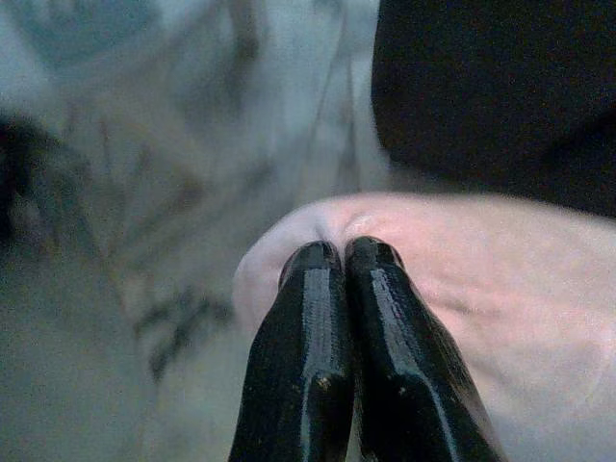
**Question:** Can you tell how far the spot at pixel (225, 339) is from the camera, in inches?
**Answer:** Roughly 29.1 in.

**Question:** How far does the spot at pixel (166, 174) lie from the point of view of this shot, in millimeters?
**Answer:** Close to 845 mm.

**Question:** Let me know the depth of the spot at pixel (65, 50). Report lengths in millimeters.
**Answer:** 314 mm or so.

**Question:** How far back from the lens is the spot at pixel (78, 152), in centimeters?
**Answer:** Roughly 85.7 cm from the viewpoint.

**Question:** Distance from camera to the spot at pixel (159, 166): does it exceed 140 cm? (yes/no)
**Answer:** No

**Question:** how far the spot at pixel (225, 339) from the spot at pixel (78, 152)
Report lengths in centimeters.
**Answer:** Close to 53.0 cm.

